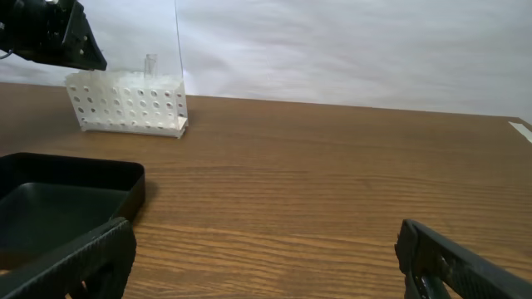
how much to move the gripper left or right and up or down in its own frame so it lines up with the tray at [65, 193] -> 259 mm left, 137 mm down.
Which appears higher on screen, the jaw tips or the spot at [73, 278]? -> The jaw tips.
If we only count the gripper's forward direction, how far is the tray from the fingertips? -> 201 mm.
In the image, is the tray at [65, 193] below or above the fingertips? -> Above.
